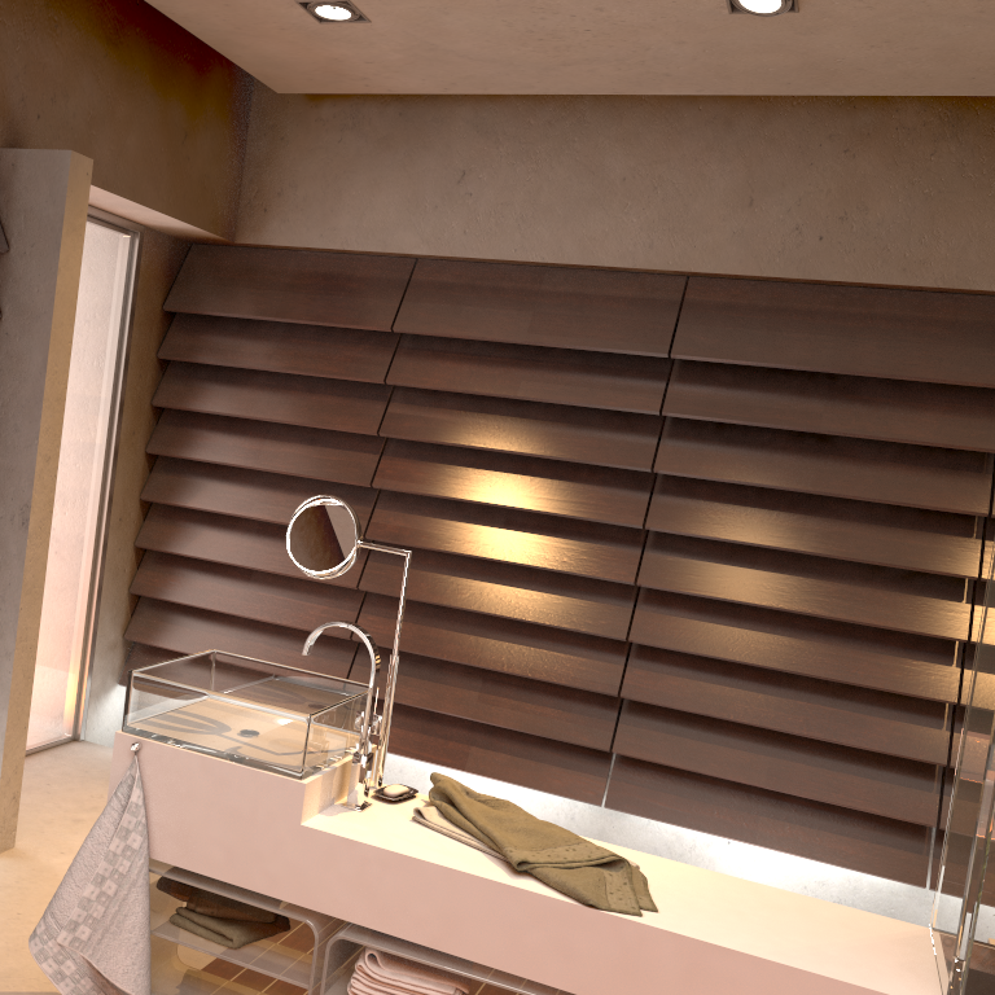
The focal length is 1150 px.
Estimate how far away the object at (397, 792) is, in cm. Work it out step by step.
Edge pixels: (371, 793), (417, 793)
Real span ≈ 9.3 cm
Apparent span = 417 − 371 = 46 px
Depth = focal length × real span ÷ apparent span = 1150 × 9.3 ÷ 46 = 232.5 cm
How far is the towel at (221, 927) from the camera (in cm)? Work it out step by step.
Edge pixels: (169, 918), (288, 929)
Real span ≈ 24.4 cm
Apparent span = √((288 − 169)² + (929 − 918)²) = 120 px
Depth = focal length × real span ÷ apparent span = 1150 × 24.4 ÷ 120 = 233.8 cm
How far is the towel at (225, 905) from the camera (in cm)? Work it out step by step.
Edge pixels: (188, 897), (273, 921)
Real span ≈ 18.4 cm
Apparent span = √((273 − 188)² + (921 − 897)²) = 88 px
Depth = focal length × real span ÷ apparent span = 1150 × 18.4 ÷ 88 = 240.5 cm
